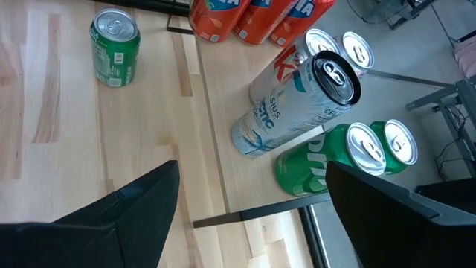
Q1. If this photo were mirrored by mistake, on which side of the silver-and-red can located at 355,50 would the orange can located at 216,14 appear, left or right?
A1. Right.

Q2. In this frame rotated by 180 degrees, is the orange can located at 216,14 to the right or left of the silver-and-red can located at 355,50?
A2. Right.

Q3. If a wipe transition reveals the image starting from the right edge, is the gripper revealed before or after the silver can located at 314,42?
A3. After.

